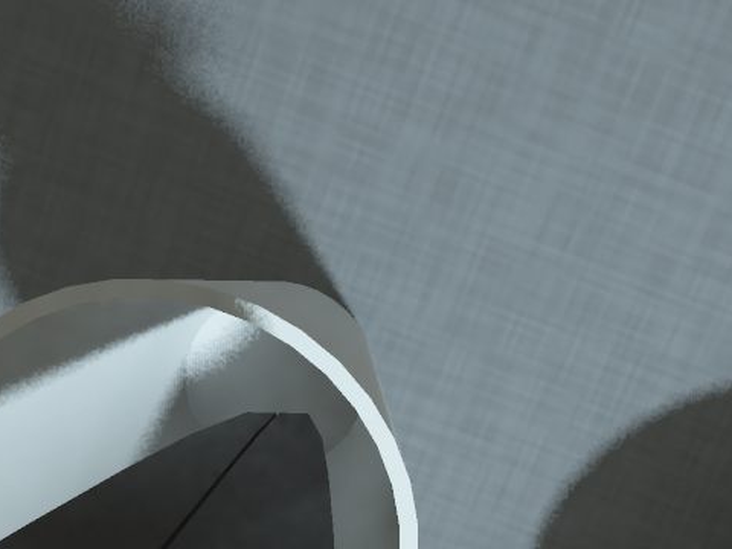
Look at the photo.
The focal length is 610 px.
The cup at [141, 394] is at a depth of 6.7 inches.
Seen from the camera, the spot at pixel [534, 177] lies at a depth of 7.1 inches.
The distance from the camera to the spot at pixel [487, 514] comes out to 7.6 inches.
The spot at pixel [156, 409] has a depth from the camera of 7.0 inches.
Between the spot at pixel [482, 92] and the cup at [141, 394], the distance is 5.1 inches.
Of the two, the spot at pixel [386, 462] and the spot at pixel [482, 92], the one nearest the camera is the spot at pixel [386, 462].
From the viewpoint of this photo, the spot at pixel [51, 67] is 7.4 inches away.
